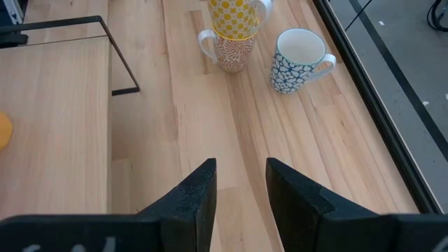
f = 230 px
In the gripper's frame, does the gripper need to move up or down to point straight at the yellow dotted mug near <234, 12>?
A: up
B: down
A
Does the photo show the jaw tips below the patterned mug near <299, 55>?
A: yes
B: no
A
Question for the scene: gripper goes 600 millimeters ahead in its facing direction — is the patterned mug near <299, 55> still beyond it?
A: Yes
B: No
B
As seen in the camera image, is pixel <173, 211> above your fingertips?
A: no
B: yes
A
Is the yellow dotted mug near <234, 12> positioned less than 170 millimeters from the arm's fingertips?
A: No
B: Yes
A
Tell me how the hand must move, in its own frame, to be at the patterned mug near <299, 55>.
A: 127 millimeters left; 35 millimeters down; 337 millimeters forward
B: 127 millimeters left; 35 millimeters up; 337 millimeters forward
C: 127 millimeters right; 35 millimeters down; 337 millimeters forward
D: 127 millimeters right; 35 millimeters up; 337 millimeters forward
D
